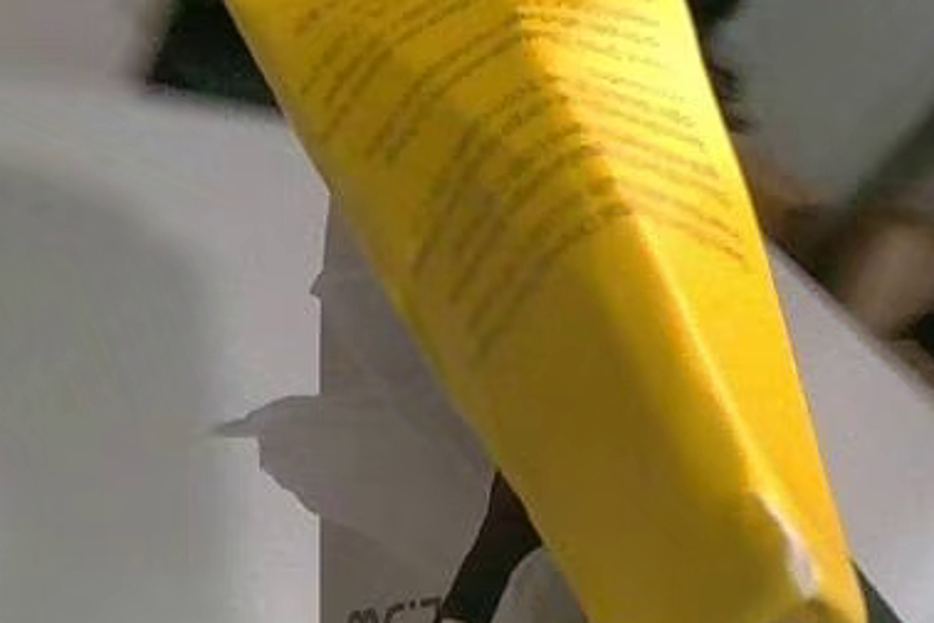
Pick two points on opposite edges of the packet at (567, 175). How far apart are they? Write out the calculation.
True span ~ 2.8 cm
Edge pixels: (381, 275), (715, 97)
Apparent span = sqrt((715 - 381)**2 + (275 - 97)**2) = 378 px
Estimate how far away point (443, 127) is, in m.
0.071
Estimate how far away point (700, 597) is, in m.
0.060
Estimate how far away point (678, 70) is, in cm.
7.6
